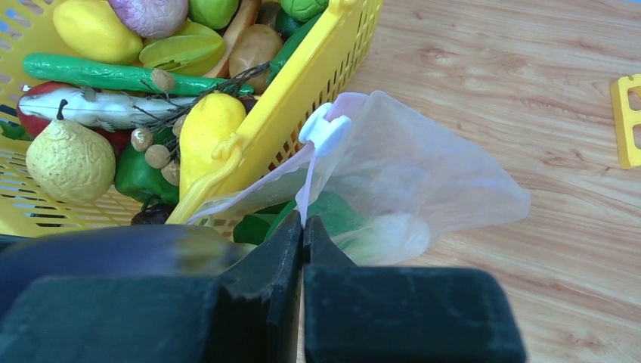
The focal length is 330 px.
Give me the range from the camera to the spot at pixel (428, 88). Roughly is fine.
Approximately 49 centimeters.
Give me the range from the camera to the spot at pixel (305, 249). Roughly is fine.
Approximately 10 centimeters.
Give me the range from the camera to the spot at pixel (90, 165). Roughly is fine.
Approximately 30 centimeters.
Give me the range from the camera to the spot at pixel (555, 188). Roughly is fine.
Approximately 43 centimeters.
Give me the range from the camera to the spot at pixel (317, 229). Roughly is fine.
Approximately 12 centimeters.
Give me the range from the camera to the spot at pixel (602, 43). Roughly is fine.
Approximately 48 centimeters.
